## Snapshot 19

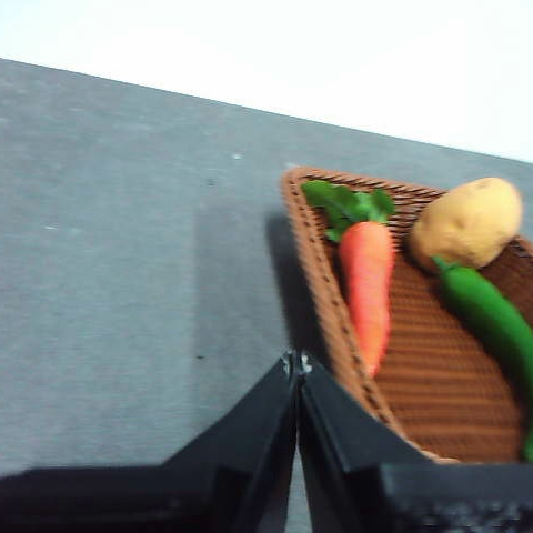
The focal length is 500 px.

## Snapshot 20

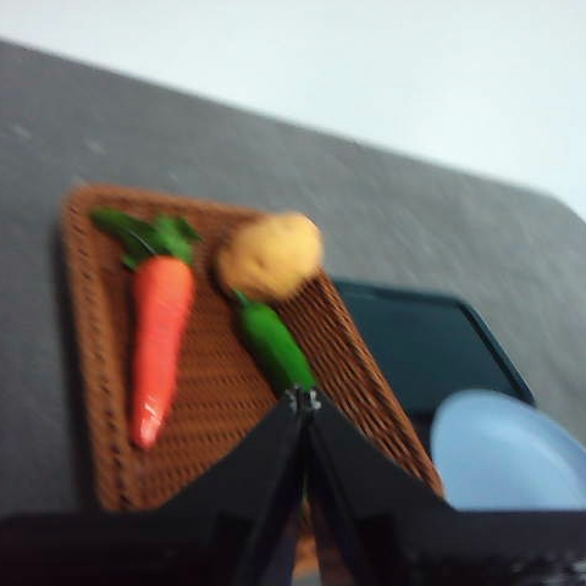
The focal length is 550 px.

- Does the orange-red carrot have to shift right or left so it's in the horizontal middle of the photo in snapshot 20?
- right
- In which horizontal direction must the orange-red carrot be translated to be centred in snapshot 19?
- left
